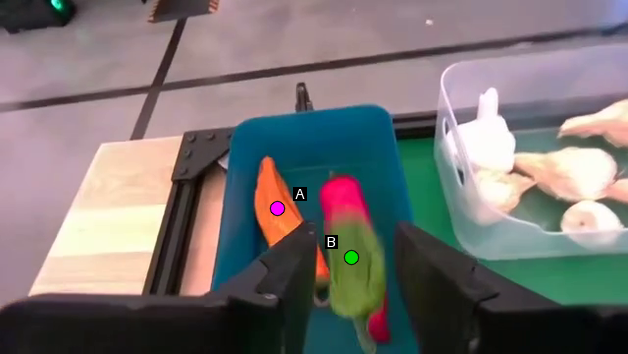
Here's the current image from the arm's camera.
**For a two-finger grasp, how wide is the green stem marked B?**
It measures about 3.3 cm.

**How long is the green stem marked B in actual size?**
Probably 6.2 cm.

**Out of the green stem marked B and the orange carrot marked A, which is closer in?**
The closer one is the green stem.

